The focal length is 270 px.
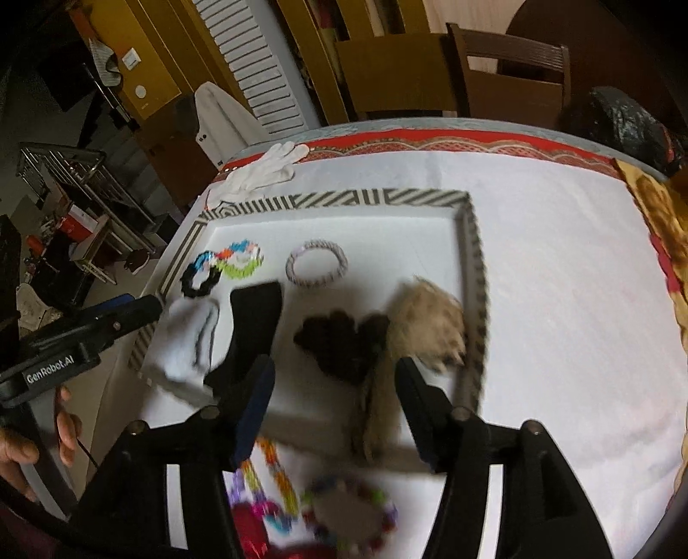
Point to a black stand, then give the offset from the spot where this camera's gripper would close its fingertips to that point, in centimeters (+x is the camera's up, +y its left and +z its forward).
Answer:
(253, 327), offset (0.9, 6.5, 7.7)

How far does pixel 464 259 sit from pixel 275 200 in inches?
8.08

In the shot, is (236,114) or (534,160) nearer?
(534,160)

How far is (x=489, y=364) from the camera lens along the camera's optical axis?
16.6 cm

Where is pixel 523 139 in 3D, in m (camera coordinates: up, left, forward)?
(0.242, -0.299, 0.277)

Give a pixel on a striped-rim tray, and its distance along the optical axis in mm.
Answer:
(344, 199), 254 mm

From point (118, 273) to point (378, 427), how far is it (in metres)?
2.915

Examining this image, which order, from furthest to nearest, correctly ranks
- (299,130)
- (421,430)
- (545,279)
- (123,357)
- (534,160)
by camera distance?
(299,130), (123,357), (534,160), (545,279), (421,430)

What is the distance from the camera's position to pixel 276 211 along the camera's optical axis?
0.293 meters

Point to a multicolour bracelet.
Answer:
(238, 260)

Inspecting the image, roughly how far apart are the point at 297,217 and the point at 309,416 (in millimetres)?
213

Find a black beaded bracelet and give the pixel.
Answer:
(199, 282)

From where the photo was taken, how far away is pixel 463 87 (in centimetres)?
48.9

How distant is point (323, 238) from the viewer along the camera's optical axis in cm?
26.9

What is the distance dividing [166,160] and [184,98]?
0.275 metres

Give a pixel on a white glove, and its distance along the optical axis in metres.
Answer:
(268, 166), 0.385 metres

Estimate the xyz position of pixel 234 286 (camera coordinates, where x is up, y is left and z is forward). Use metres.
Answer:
(0.009, 0.108, 0.276)

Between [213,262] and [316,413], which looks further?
[213,262]

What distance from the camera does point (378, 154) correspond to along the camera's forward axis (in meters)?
0.332

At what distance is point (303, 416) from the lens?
0.614 feet

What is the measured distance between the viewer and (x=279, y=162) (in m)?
0.383

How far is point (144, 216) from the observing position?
1.748 m

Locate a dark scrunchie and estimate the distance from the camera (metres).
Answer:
[344,342], 0.188 metres
